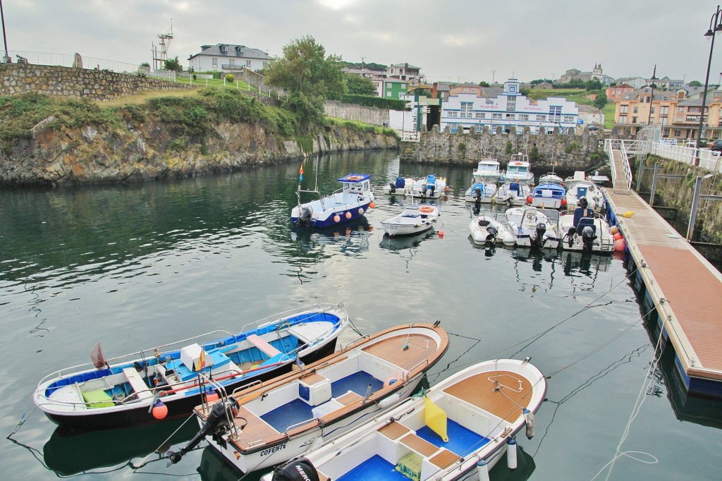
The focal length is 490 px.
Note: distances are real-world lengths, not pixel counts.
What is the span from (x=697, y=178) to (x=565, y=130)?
5314cm

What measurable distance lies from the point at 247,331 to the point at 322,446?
775 centimetres

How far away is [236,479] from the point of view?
11.5 meters

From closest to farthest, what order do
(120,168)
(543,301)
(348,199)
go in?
(543,301) → (348,199) → (120,168)

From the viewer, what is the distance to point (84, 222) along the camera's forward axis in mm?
31922

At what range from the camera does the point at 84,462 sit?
39.3 feet

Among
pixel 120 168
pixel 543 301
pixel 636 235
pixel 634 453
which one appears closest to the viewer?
pixel 634 453

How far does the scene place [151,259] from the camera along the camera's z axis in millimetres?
25844

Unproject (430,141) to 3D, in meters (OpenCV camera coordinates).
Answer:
(10.80, -15.40, 75.94)

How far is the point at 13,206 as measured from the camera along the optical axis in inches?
1396

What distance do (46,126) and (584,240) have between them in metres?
44.5

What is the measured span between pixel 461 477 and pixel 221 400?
5746 millimetres

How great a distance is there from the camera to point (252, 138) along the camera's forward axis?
65125 millimetres

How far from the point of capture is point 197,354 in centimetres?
1459

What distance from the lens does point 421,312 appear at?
20.1 m

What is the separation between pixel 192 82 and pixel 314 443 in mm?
64668

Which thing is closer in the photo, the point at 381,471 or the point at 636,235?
the point at 381,471

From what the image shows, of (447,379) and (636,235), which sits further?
(636,235)

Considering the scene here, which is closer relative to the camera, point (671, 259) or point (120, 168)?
point (671, 259)

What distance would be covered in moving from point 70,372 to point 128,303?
17.0ft

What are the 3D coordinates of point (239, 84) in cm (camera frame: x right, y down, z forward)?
(-1843, -2366, 7400)

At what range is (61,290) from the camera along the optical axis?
21.5 metres

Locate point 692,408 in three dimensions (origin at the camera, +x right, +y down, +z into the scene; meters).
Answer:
(9.54, 4.81, 14.04)
